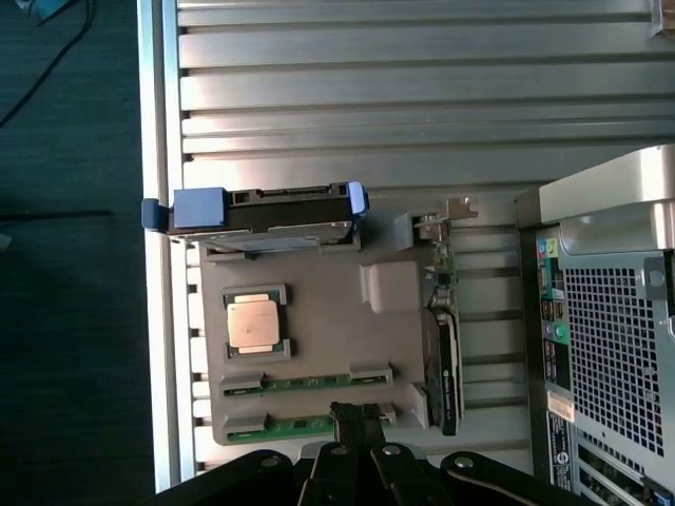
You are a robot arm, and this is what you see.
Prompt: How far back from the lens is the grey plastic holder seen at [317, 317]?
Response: 36.9cm

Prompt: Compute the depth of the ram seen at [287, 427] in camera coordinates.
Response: 35.0cm

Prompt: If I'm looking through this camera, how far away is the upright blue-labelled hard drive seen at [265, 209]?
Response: 22.3cm

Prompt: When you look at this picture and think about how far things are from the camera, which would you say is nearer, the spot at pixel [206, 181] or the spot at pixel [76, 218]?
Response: the spot at pixel [206, 181]

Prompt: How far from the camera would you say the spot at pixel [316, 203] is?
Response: 22.4cm

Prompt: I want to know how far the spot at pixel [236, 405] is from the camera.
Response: 36.5cm

